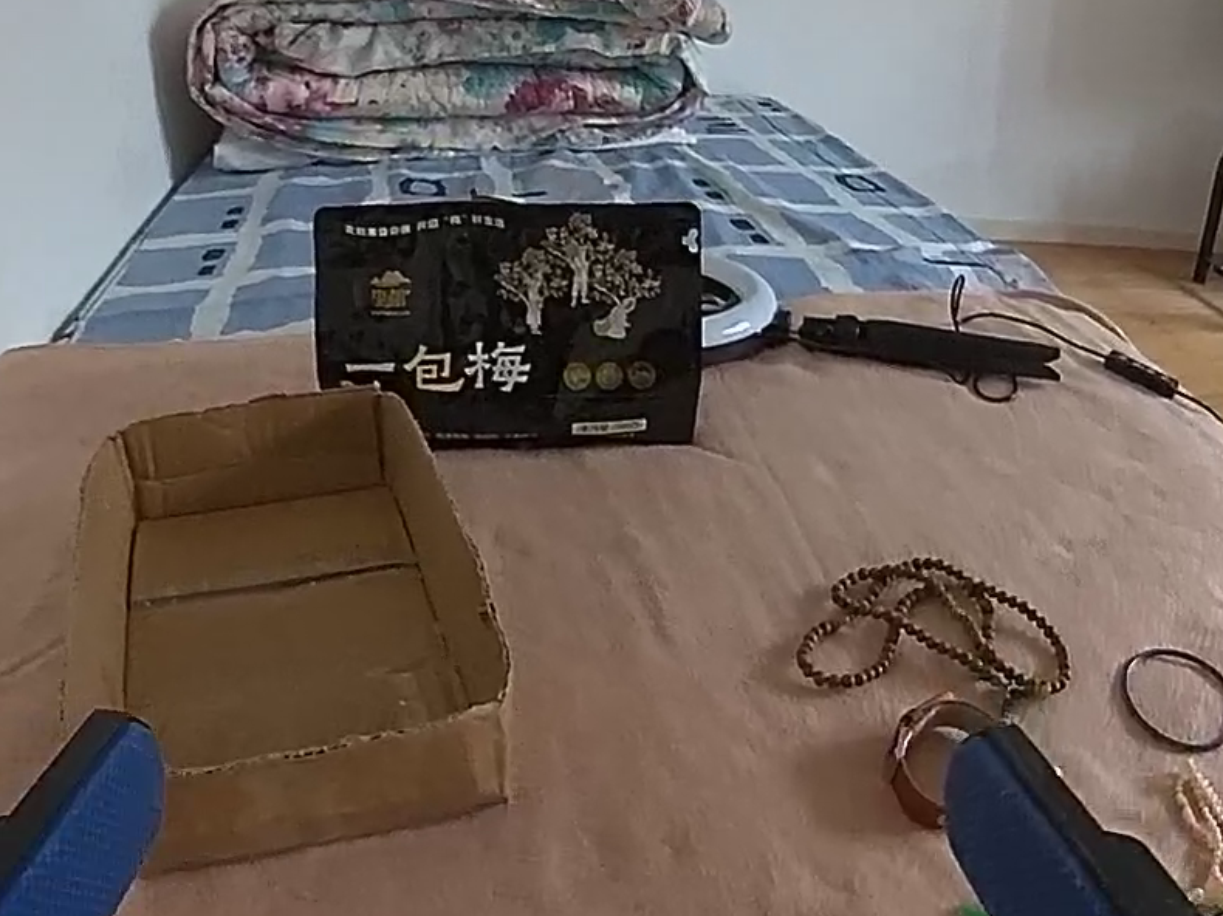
camera-to-black snack bag distance (millimeters) = 575
camera-to-cardboard box at [277, 591] distance (millimeters) = 470
the black snack bag width (real) (millimeters) = 148
longest extent of the black snack bag (millimeters) = 234
